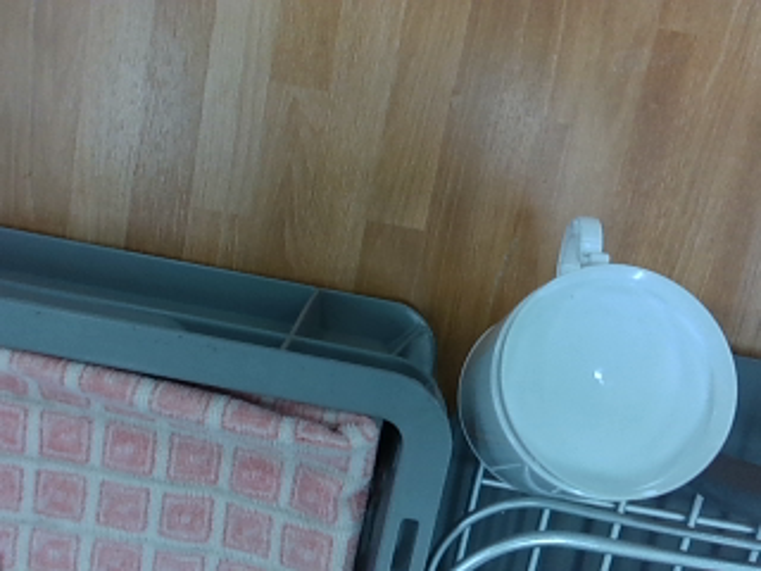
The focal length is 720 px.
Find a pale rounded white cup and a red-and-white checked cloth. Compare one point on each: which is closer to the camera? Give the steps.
Pale rounded white cup: pixel (598, 393), depth ~ 21.0 cm
Red-and-white checked cloth: pixel (134, 472), depth ~ 25.4 cm
Depths: 21.0 < 25.4
Closer: pale rounded white cup
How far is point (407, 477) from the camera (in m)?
0.232
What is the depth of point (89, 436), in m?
0.252
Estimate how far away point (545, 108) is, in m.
0.325
